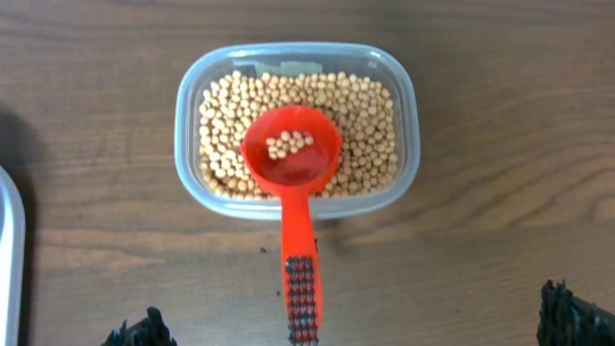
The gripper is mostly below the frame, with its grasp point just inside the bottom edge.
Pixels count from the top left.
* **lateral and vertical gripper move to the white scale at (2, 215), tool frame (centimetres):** left: 24.7, then down: 4.7
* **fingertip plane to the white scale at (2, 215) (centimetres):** 16.3
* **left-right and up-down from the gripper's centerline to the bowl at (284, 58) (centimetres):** left: 4.2, then up: 5.6
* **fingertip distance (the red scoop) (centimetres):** 17.1
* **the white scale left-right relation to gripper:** left
